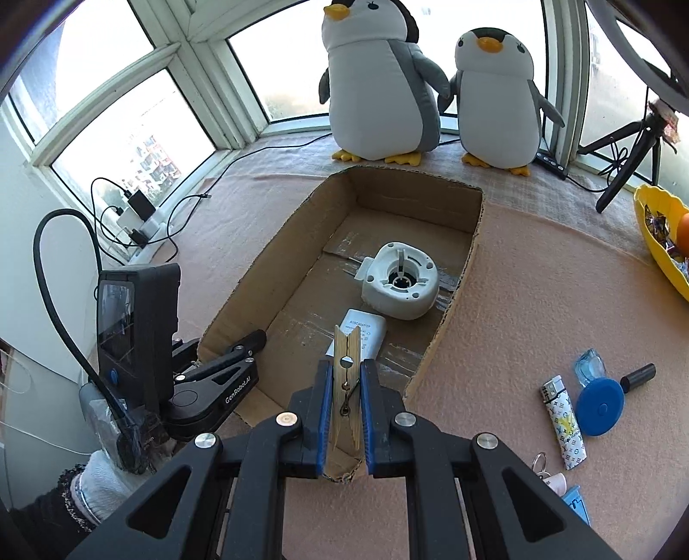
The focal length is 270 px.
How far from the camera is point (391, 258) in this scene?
20.9 cm

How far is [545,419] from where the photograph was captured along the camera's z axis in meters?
0.156

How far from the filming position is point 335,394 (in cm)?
11.1

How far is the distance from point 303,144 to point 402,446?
0.573m

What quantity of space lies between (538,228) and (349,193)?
23.4 centimetres

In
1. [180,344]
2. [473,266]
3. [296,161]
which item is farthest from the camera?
[296,161]

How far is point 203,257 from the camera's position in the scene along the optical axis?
14.88 inches

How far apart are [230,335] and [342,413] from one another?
0.539 ft

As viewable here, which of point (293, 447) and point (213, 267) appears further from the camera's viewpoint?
point (213, 267)

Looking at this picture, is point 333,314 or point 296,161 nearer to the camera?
point 333,314

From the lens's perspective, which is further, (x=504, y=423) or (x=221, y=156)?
(x=221, y=156)

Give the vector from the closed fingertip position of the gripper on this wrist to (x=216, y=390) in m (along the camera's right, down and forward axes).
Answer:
(-0.083, 0.021, 0.019)

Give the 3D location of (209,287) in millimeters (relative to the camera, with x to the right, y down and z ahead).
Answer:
(-190, -16, 337)

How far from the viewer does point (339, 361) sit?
0.382 feet

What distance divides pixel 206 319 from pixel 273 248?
14.5 centimetres

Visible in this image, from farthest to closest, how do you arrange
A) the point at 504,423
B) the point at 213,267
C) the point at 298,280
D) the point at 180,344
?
1. the point at 213,267
2. the point at 298,280
3. the point at 180,344
4. the point at 504,423

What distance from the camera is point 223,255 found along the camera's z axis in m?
0.363

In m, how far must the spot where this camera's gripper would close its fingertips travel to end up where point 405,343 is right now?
0.105

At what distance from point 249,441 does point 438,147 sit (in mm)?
461

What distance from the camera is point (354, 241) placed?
0.293 meters

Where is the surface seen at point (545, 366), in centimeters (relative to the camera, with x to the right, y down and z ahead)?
(17.2, 5.8, 17.7)

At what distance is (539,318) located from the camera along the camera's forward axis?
0.199m

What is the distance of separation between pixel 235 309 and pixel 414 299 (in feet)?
0.519

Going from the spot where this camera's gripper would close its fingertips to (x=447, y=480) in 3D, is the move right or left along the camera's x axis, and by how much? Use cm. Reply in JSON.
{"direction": "right", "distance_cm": 2.3}

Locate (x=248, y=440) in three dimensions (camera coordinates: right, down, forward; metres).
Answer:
(-0.030, 0.043, 0.070)

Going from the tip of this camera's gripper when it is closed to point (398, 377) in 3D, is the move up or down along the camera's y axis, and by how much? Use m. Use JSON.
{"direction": "down", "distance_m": 0.027}

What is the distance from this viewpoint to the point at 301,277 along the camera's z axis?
288 mm
